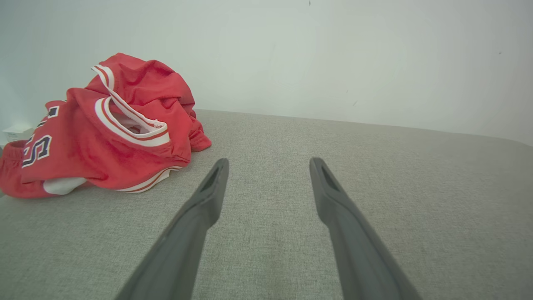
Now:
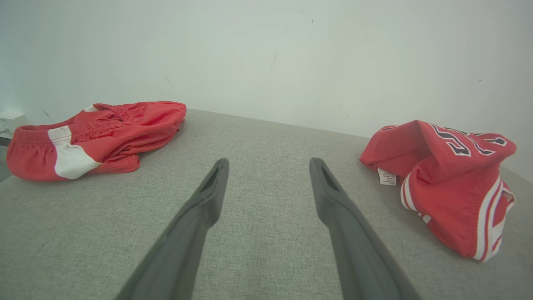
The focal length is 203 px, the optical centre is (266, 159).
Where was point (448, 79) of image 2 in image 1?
[465, 53]
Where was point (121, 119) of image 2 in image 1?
hidden
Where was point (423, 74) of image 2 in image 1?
[436, 50]
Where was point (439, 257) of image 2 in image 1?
[467, 261]
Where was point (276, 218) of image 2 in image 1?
[276, 226]
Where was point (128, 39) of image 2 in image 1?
[120, 42]
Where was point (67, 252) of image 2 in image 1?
[52, 276]
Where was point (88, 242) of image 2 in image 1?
[73, 264]
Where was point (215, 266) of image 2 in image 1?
[207, 286]
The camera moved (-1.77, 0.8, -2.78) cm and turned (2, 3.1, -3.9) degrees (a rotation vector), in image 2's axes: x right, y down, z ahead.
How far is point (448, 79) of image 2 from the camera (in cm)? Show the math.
Match in image 1: (465, 53)
Lens distortion: too large to triangulate
Depth ≈ 59.7 cm
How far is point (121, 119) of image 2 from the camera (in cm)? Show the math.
Match in image 1: hidden, so can't triangulate
Depth ≈ 34.2 cm
